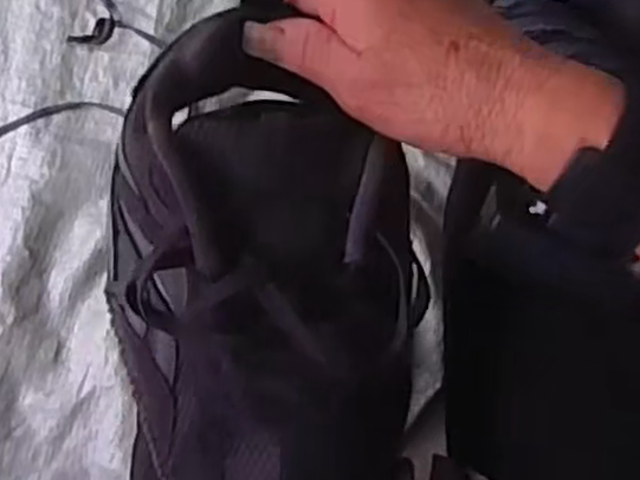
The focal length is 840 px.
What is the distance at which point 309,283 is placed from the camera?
33.8 centimetres

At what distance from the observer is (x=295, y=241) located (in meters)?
0.34

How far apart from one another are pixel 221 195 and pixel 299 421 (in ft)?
0.32

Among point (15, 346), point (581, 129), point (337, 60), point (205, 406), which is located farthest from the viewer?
point (15, 346)

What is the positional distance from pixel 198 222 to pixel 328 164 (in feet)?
0.18

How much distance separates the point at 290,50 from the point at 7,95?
23.46 inches

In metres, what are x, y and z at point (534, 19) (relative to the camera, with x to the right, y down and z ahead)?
(0.182, -0.187, 0.712)

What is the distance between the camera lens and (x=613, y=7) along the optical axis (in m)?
0.73

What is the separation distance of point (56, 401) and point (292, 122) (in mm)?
555

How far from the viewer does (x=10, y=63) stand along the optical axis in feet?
2.81

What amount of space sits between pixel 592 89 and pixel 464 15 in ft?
0.18

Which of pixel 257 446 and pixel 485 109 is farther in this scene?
pixel 257 446

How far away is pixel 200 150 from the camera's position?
1.060 ft

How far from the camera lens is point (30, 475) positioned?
0.78 metres

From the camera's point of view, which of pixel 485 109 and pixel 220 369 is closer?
pixel 485 109

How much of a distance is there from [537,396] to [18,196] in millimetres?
559

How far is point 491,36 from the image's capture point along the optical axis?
0.30 m

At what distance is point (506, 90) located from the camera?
0.964 ft

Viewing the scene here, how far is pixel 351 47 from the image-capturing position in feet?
1.03

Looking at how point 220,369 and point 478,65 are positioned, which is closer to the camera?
point 478,65

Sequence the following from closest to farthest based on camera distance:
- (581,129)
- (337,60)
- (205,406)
(581,129)
(337,60)
(205,406)

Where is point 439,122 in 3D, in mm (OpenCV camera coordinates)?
(43, -43, 305)

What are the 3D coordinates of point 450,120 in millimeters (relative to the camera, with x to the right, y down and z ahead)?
(47, -43, 302)
